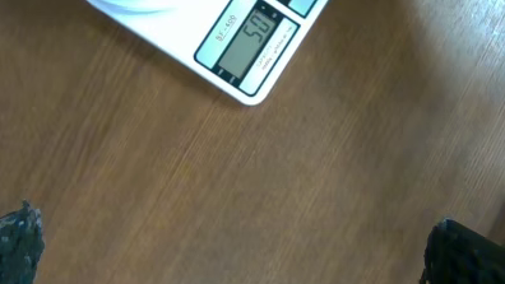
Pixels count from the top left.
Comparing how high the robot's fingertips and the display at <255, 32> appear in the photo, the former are lower.
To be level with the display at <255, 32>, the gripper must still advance 23cm.
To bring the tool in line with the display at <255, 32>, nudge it right.
